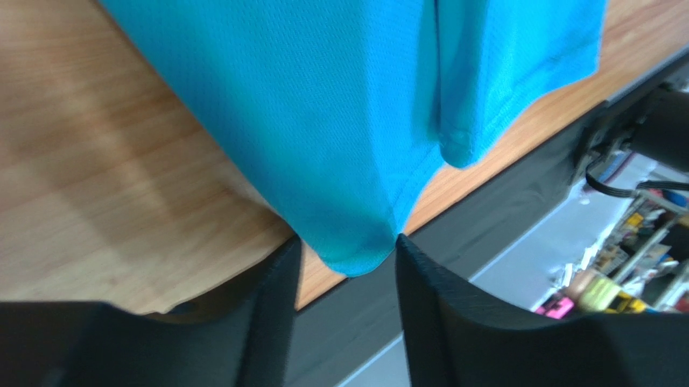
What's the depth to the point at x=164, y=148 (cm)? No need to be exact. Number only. 10
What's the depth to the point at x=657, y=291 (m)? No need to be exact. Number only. 3.30
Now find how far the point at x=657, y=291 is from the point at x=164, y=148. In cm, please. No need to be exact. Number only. 448
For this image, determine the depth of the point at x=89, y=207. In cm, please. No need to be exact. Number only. 9
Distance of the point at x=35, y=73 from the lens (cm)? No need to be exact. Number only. 7
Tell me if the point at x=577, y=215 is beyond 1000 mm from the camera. No
